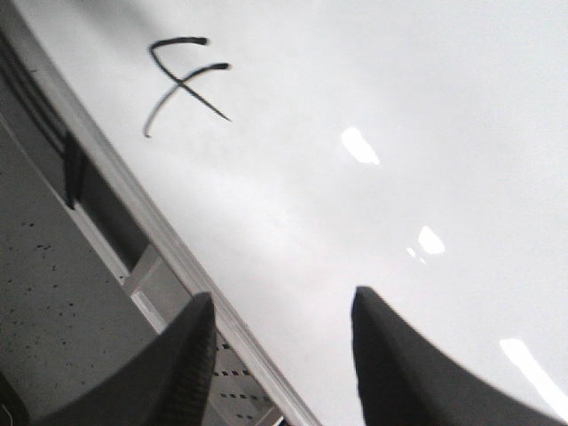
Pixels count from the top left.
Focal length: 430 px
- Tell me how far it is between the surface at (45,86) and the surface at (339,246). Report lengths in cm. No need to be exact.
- Approximately 24 centimetres.
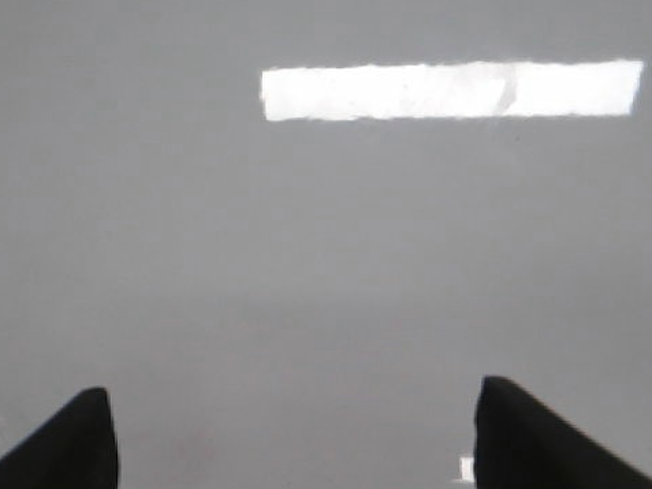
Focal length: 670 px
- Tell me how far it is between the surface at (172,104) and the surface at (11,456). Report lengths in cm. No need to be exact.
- Approximately 28 centimetres.
